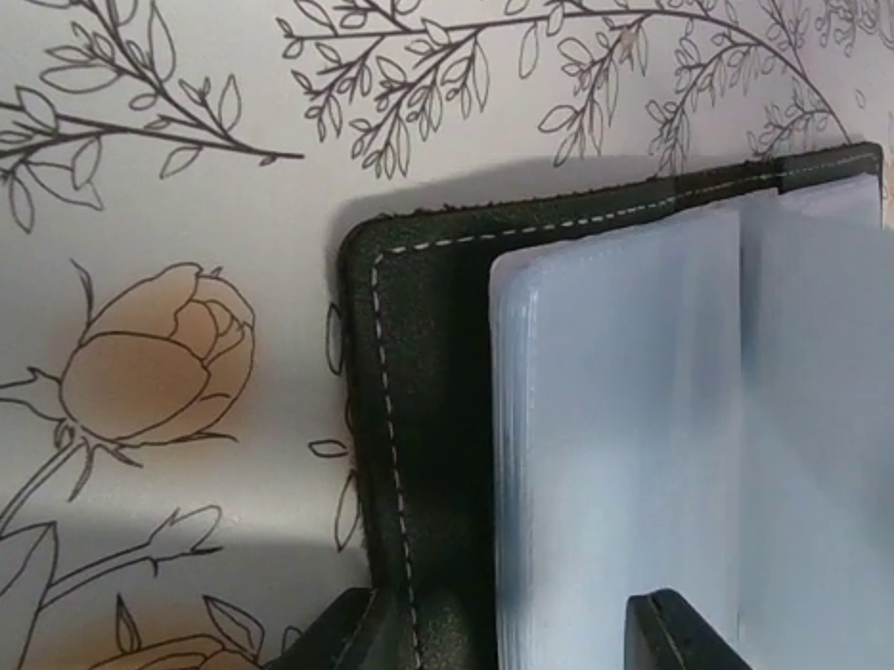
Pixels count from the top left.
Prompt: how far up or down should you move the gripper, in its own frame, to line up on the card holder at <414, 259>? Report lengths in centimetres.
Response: You'd move 4.0 centimetres up.

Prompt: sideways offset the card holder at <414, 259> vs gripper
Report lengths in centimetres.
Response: My estimate is 1.2 centimetres left.

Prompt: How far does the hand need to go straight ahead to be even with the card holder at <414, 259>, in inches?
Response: 0.7 inches more.

